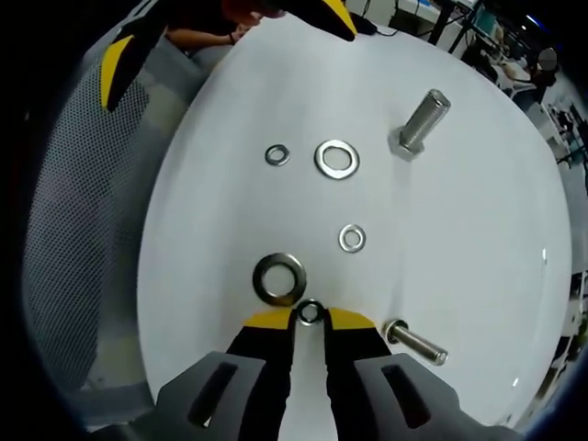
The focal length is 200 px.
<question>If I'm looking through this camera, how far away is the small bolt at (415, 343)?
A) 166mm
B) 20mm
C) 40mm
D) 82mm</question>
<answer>D</answer>
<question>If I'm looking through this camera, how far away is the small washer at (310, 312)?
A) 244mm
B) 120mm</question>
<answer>B</answer>
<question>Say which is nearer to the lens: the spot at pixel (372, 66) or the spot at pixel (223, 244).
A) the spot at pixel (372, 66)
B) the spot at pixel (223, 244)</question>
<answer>B</answer>
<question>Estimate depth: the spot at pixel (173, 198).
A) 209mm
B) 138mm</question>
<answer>B</answer>
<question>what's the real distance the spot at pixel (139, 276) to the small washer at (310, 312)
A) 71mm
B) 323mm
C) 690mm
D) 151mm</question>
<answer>D</answer>
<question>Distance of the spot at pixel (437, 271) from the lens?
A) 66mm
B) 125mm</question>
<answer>B</answer>
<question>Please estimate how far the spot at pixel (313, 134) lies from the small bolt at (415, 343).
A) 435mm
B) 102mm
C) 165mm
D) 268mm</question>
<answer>C</answer>
